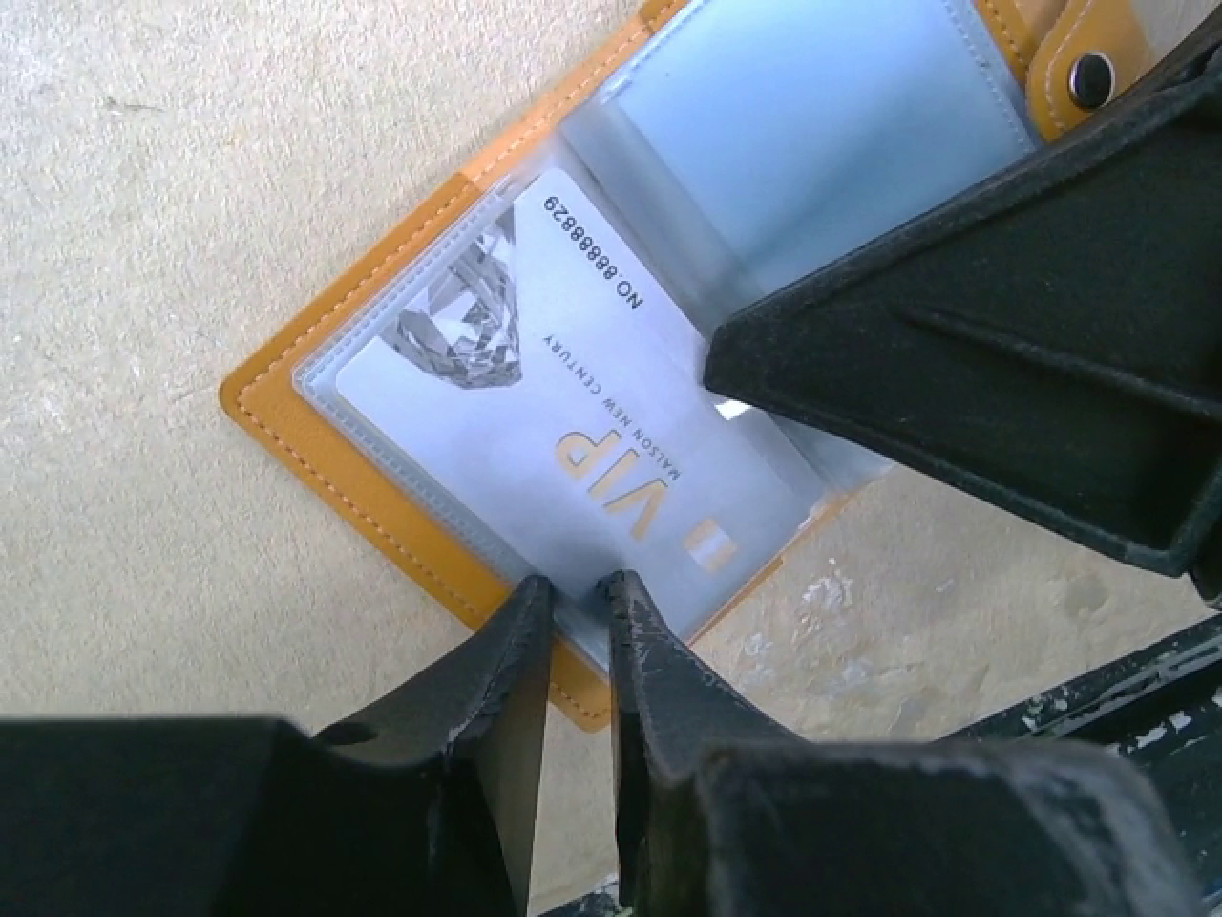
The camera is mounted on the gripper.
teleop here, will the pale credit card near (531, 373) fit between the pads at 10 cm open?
yes

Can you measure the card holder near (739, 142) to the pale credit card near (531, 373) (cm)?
around 5.9 cm

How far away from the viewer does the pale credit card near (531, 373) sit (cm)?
around 14.0 cm

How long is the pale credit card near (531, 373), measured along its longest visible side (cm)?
around 8.9 cm

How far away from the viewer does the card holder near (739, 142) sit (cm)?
around 14.1 cm

